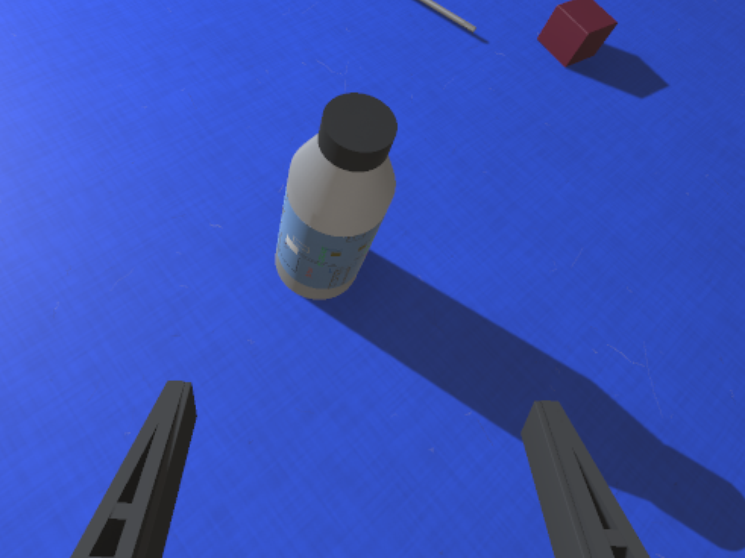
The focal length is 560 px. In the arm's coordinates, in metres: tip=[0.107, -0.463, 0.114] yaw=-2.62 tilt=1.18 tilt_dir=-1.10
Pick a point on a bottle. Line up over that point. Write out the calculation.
Bottle: pixel (337, 196)
Spot straight below the gripper: (290, 482)
Offset right in the picture ≈ 0.003 m
Offset up in the picture ≈ 0.099 m
Picture right, in the arm's axes = (cos(yaw), sin(yaw)) = (cos(-2.62), sin(-2.62)) = (-0.867, -0.498)
Picture up, in the arm's axes = (-sin(yaw), cos(yaw)) = (0.498, -0.867)
Move = offset right × picture right + offset up × picture up = 0.003 × (-0.867, -0.498) + 0.099 × (0.498, -0.867) = (0.047, -0.087) m
Target = tip + move = (0.107, -0.463) + (0.047, -0.087) = (0.154, -0.550) m
Length of the move = √(0.047² + (-0.087)²) = 0.099 m
Lined up before the move (within 0.02 m)? 0.099 ≥ 0.02, so no
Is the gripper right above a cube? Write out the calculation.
Cube: pixel (575, 31)
Spot straight below the gripper: (290, 482)
Offset right in the picture ≈ 0.188 m
Offset up in the picture ≈ 0.315 m
Picture right, in the arm's axes = (cos(yaw), sin(yaw)) = (cos(-2.62), sin(-2.62)) = (-0.867, -0.498)
Picture up, in the arm's axes = (-sin(yaw), cos(yaw)) = (0.498, -0.867)
Move = offset right × picture right + offset up × picture up = 0.188 × (-0.867, -0.498) + 0.315 × (0.498, -0.867) = (-0.006, -0.367) m
Target = tip + move = (0.107, -0.463) + (-0.006, -0.367) = (0.101, -0.830) m
Length of the move = √((-0.006)² + (-0.367)²) = 0.367 m
Lined up (within 0.02 m)? 0.367 ≥ 0.02, so no
